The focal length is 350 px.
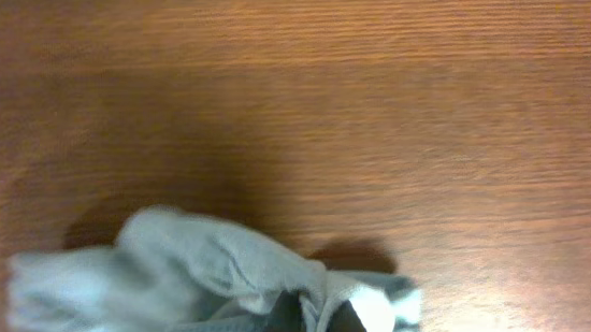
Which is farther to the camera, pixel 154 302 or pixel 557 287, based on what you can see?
pixel 557 287

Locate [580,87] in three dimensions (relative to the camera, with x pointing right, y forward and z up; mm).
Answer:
(158, 184, 44)

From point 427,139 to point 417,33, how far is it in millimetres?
56

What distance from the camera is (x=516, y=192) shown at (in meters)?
0.19

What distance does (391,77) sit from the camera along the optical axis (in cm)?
18.2

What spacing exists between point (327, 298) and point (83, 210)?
156 mm

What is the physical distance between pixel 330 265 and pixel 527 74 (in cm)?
15.0

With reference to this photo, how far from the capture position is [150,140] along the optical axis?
7.13 inches

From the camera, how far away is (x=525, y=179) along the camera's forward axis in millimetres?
186

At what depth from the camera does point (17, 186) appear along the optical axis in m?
0.18

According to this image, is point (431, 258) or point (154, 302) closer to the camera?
point (154, 302)

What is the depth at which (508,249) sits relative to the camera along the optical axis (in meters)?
0.19

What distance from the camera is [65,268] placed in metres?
0.17

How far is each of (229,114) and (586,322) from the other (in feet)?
0.76

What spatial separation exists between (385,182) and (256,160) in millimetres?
69

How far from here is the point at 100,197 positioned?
18.2 centimetres

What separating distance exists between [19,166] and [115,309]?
0.09 m

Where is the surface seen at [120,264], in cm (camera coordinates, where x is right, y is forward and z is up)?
(-8.3, 16.9, -4.7)

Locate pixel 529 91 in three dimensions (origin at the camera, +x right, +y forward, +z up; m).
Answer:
(0.128, 0.184, 0.041)

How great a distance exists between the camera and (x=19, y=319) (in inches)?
7.17
